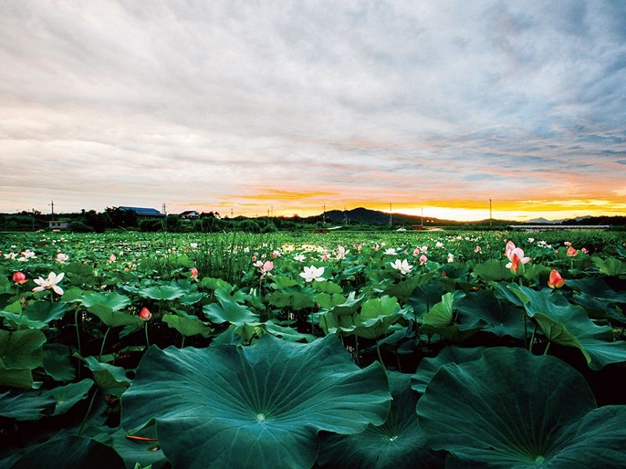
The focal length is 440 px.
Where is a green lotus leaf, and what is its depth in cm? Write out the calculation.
Location: (441, 361)
Edge pixels: (411, 381), (484, 347)
Size in pixels = √((484 - 411)² + (381 - 347)²) = 81 px
Actual size ≈ 32.1 cm
Depth = focal length × actual size / size in pixels = 440 × 32.1 / 81 = 174.4 cm
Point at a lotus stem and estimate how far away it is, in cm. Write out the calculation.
Location: (88, 412)
Edge pixels: (78, 435), (97, 388)
Size in pixels = √((97 - 78)² + (435 - 388)²) = 51 px
Actual size ≈ 22.1 cm
Depth = focal length × actual size / size in pixels = 440 × 22.1 / 51 = 190.7 cm
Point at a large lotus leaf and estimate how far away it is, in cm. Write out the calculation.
Location: (490, 315)
Edge pixels: (458, 304), (523, 326)
Size in pixels = √((523 - 458)² + (326 - 304)²) = 69 px
Actual size ≈ 34.3 cm
Depth = focal length × actual size / size in pixels = 440 × 34.3 / 69 = 218.7 cm
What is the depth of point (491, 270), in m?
3.03
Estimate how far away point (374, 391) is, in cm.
141.3
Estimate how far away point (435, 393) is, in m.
1.36
